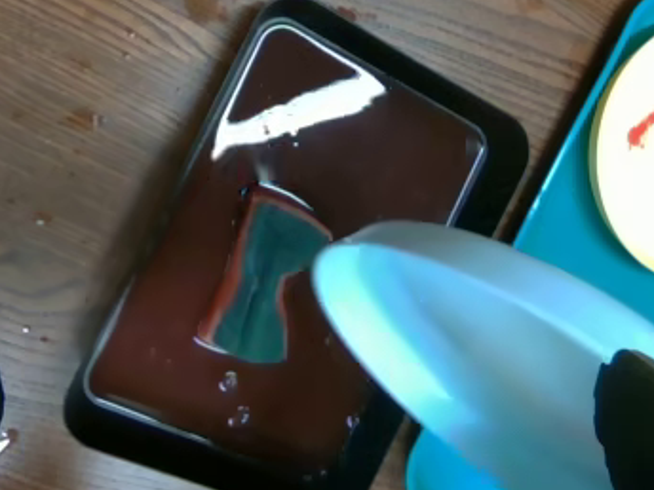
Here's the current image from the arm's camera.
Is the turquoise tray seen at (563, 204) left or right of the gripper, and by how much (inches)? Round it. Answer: 7 in right
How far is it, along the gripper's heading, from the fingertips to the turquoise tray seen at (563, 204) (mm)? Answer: 299 mm
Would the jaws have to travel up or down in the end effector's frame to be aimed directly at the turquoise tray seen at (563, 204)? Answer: down
